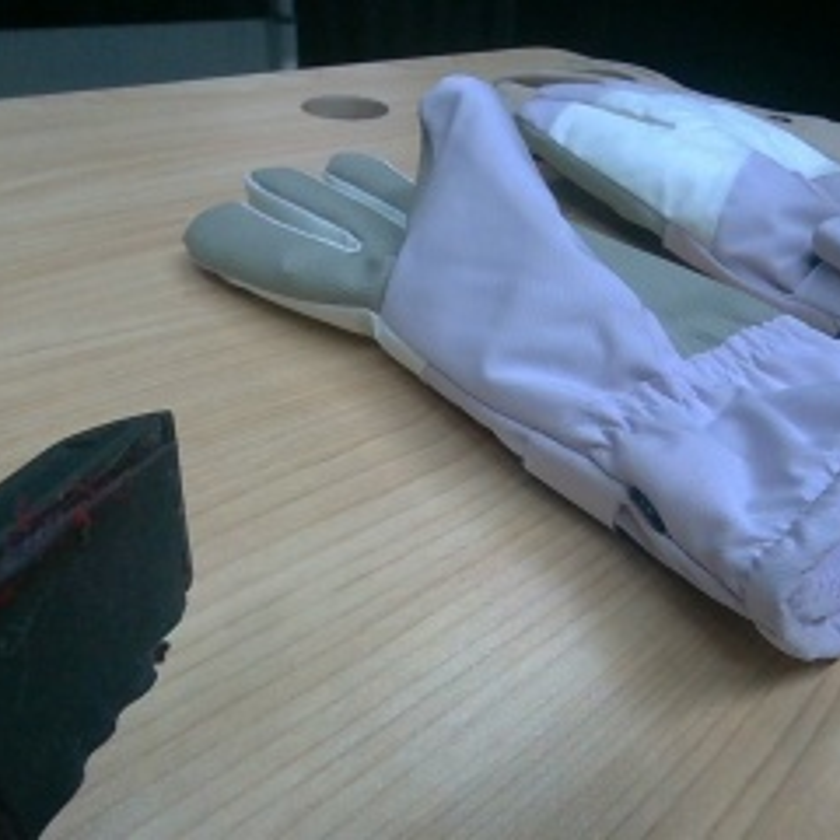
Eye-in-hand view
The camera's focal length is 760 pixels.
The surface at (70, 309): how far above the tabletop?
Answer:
roughly 0.0cm
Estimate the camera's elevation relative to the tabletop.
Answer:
roughly 12.8cm
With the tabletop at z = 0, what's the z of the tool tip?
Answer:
roughly 5.4cm
